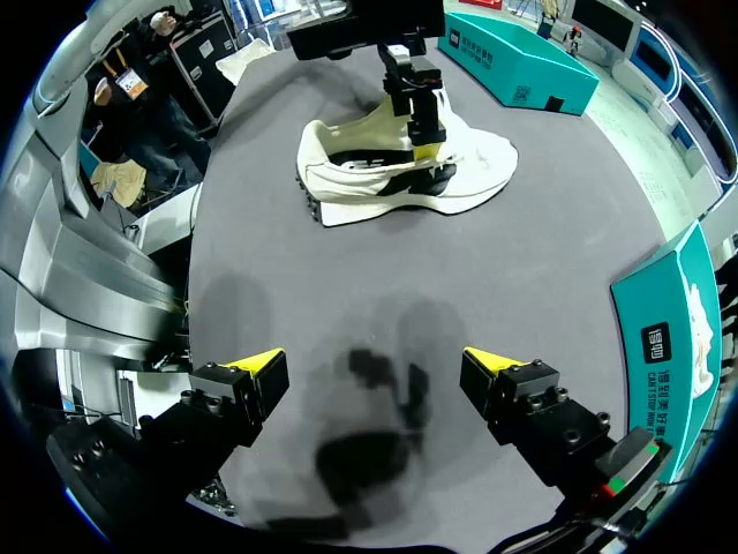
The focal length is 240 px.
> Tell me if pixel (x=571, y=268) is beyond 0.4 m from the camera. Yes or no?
no
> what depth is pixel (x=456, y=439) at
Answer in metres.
0.203
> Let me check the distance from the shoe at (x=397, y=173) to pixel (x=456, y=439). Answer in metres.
0.289
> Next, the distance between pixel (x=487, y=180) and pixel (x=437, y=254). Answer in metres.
0.113
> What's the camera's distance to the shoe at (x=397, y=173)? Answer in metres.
0.236
